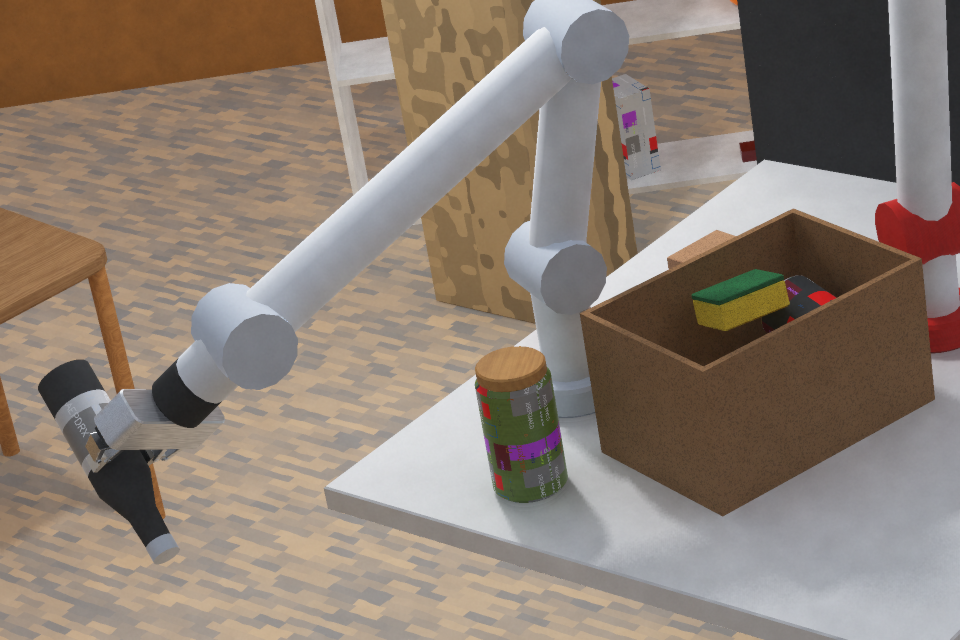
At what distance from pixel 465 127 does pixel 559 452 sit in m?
0.354

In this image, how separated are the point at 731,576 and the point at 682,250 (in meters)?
0.575

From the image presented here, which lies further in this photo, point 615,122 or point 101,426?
point 615,122

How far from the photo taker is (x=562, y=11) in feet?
9.643

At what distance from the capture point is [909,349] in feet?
9.717

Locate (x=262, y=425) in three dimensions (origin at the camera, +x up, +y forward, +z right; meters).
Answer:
(-0.169, 4.514, -0.349)

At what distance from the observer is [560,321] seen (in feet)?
10.045

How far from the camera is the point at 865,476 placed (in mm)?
2894

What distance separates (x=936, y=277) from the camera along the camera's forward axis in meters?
3.073

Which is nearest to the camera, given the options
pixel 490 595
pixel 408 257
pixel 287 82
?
pixel 490 595

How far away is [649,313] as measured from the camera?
2992mm

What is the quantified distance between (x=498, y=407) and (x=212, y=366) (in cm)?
30.2

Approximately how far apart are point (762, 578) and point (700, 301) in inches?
13.87

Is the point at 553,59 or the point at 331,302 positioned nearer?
the point at 553,59

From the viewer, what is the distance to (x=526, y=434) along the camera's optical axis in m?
2.908

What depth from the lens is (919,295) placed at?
2.946 meters

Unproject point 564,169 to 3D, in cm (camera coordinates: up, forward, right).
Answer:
(16.0, 299.3, 9.0)
